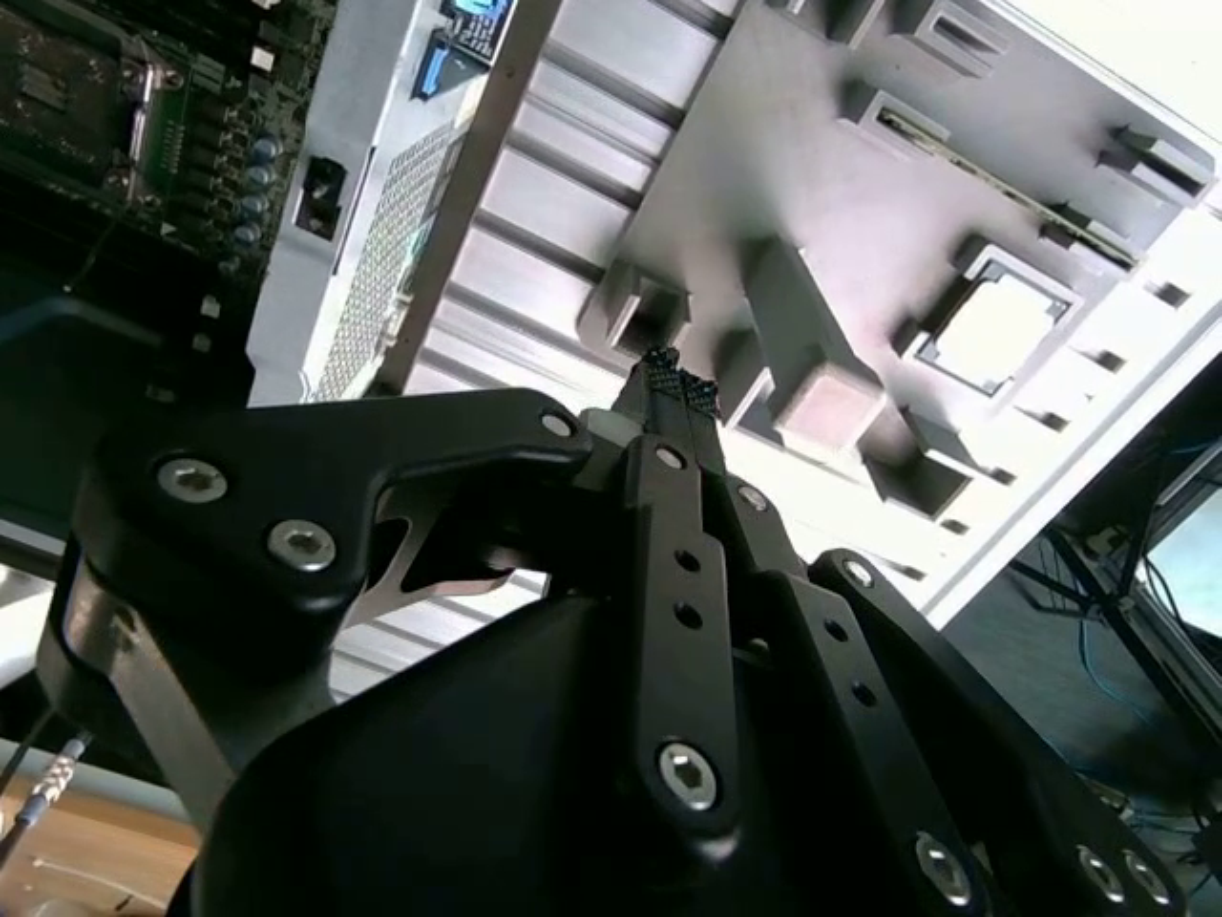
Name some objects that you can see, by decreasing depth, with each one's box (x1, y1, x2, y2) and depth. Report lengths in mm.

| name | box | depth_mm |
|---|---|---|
| green circuit board | [0, 0, 336, 285] | 315 |
| gray rectangular block | [747, 241, 886, 451] | 237 |

